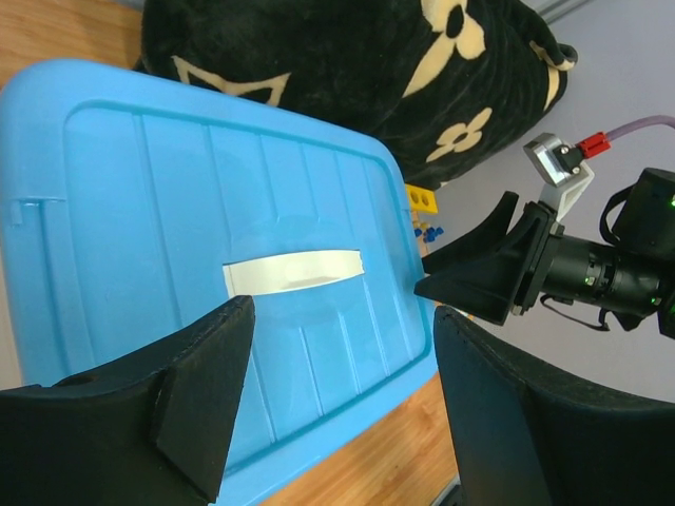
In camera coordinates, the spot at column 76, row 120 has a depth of 19.2 cm.
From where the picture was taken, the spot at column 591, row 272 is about 34.2 cm away.
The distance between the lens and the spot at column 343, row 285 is 32.2 cm.
